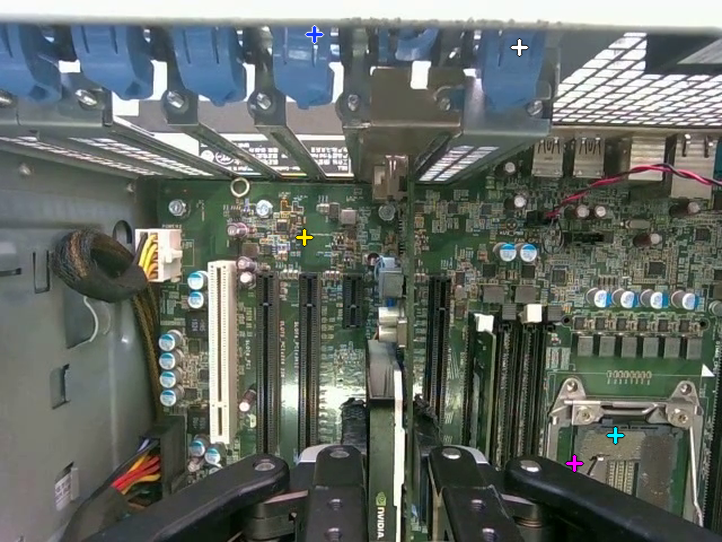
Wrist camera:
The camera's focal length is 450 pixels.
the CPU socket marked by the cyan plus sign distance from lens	0.217 m
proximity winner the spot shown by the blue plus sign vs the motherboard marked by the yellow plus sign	the spot shown by the blue plus sign
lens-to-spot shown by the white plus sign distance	0.084 m
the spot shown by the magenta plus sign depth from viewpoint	0.219 m
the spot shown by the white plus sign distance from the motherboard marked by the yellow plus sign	0.143 m
